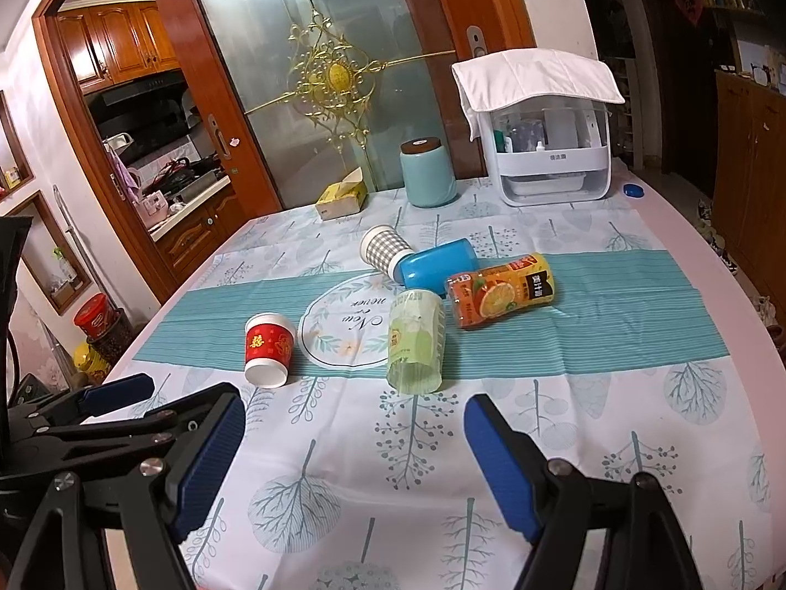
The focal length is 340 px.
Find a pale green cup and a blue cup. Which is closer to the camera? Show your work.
Pale green cup: pixel (415, 339), depth: about 32.8 cm
Blue cup: pixel (428, 269), depth: about 42.7 cm
Compare the depths: 32.8 < 42.7
Closer: pale green cup
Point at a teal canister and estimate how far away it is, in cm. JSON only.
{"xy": [428, 174], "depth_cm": 63.8}
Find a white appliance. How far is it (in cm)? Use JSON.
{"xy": [535, 107], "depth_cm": 46.2}
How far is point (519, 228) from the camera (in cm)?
52.3
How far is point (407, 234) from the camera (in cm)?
62.0
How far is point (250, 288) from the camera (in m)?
0.646
